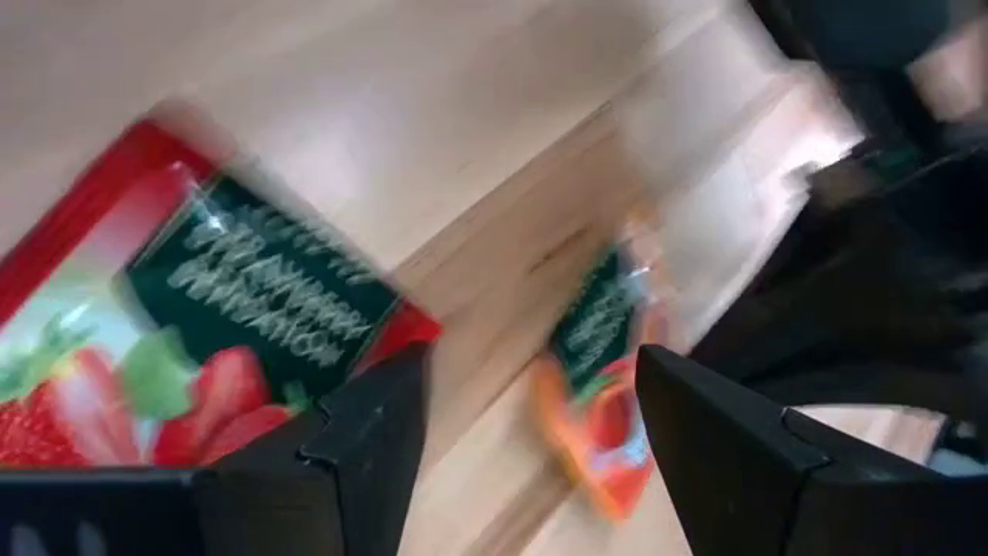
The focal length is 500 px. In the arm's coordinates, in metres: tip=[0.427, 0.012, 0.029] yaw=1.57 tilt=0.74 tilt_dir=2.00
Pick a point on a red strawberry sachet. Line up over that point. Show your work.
Red strawberry sachet: pixel (184, 334)
Spot straight below the gripper: (489, 356)
Gap right in the picture ~ -0.065 m
Gap up in the picture ~ 0.012 m
Picture right, in the arm's axes = (cos(yaw), sin(yaw)) = (cos(1.57), sin(1.57)) = (0.001, 1.000)
Picture up, in the arm's axes = (-sin(yaw), cos(yaw)) = (-1.000, 0.001)
Move = gap right * picture right + gap up * picture up = -0.065 * (0.001, 1.000) + 0.012 * (-1.000, 0.001) = (-0.012, -0.065) m
New position = tip + move = (0.427, 0.012) + (-0.012, -0.065) = (0.415, -0.053) m
Length of the move = sqrt((-0.012)**2 + (-0.065)**2) = 0.066 m
Already lined up (within 0.02 m)? 0.066 >= 0.02, so no
